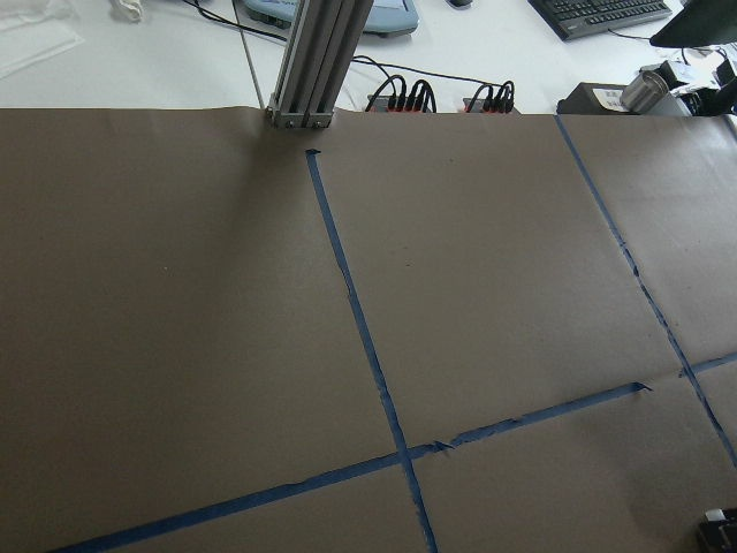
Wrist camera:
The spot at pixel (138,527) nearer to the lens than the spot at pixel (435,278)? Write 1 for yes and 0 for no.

1

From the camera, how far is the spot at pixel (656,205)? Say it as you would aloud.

seventy-eight centimetres

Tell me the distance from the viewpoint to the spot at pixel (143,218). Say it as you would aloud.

fifty centimetres

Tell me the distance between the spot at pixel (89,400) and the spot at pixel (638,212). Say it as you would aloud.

seventy-one centimetres

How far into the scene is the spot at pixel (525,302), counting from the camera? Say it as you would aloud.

sixty-one centimetres

